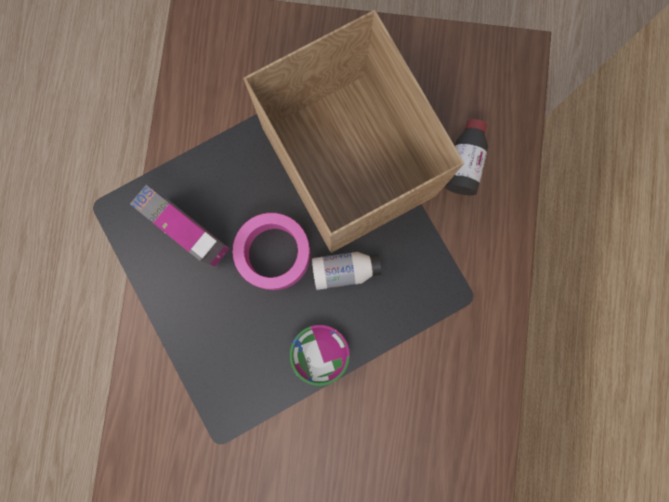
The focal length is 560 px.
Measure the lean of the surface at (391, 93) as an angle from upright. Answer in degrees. 0 degrees.
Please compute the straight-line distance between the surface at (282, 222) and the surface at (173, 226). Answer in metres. 0.15 metres.
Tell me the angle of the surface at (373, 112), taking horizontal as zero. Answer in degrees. 0 degrees.
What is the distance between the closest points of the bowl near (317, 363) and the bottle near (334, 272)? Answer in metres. 0.05 metres.
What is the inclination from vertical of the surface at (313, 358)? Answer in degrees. 89 degrees.
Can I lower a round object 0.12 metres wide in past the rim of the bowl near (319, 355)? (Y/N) N.
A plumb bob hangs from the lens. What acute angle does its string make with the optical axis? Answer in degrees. 6 degrees.
